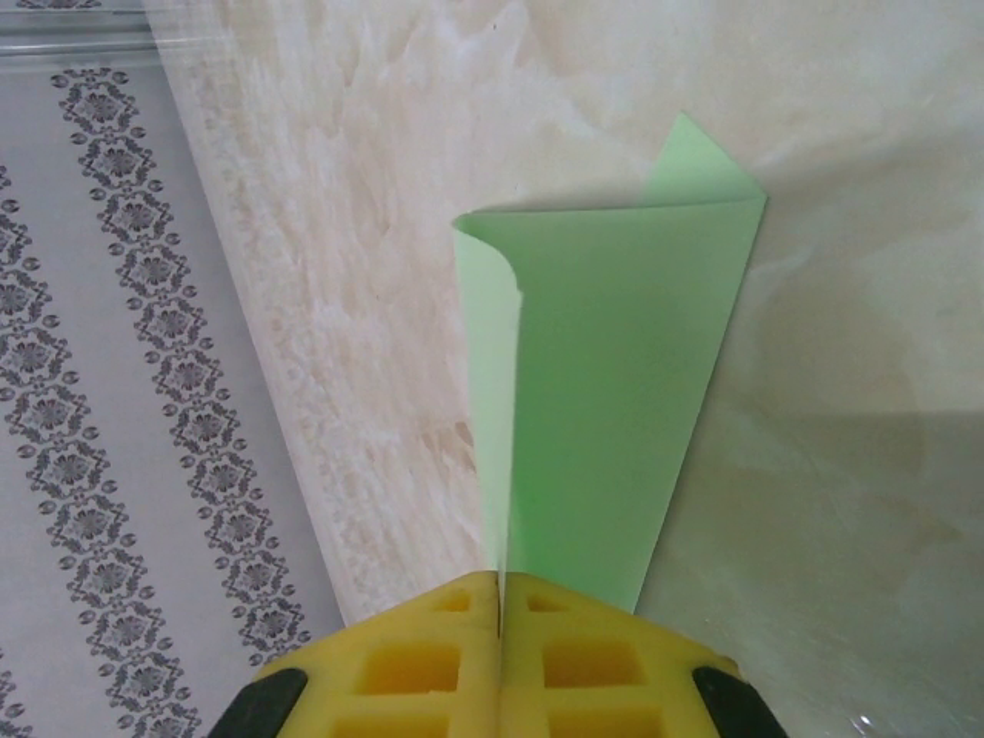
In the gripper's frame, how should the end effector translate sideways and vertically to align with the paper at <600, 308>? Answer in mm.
right 16 millimeters and up 42 millimeters

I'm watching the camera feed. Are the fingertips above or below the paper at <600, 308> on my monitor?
below

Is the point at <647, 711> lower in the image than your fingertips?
yes

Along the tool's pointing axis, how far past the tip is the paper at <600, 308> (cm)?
1.9 centimeters

